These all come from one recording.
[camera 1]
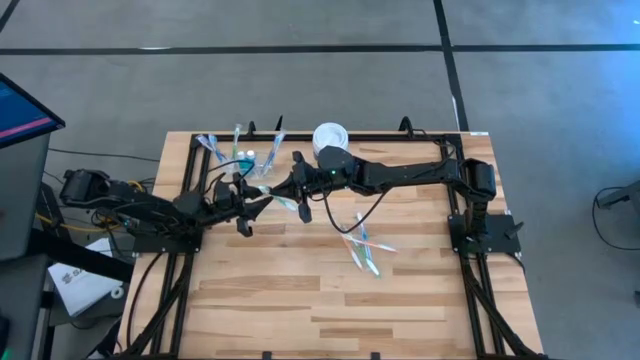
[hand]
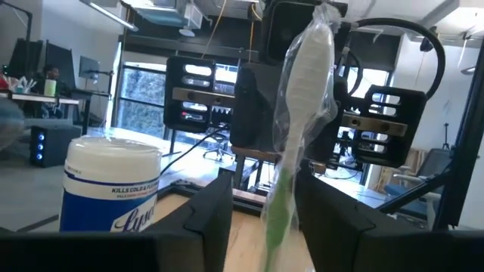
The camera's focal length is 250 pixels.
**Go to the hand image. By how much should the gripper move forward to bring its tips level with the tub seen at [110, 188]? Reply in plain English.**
The remaining forward travel before the fingers are even with the tub seen at [110, 188] is 5.2 inches.

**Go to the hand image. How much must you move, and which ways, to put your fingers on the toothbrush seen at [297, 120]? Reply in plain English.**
Measured from the fingertips in the gripper frame, the toothbrush seen at [297, 120] lies 0.5 inches to the right, 1.1 inches up and 0.0 inches back.

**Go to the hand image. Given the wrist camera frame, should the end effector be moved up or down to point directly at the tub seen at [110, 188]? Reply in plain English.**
Going by the hand-eye camera, the hand must shift toward the tub seen at [110, 188] down.

